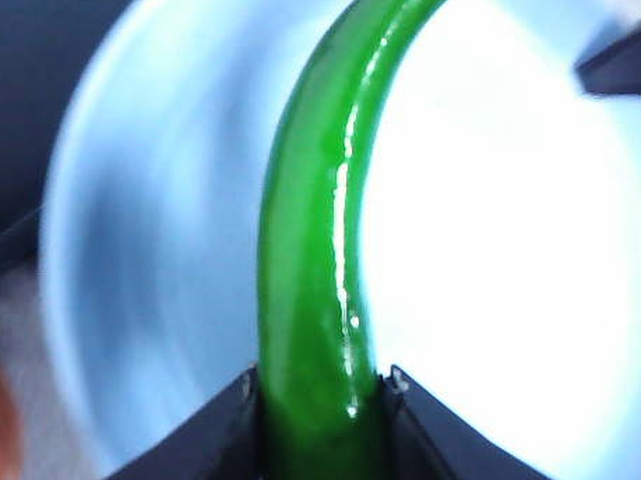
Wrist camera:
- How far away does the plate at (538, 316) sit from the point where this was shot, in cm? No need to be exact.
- 21 cm
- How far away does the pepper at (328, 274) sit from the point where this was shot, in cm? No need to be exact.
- 11 cm
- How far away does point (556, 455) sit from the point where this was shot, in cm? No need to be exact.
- 21 cm
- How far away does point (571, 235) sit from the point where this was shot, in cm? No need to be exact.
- 22 cm
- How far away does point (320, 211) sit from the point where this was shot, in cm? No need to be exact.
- 11 cm
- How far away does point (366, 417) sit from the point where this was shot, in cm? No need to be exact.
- 11 cm
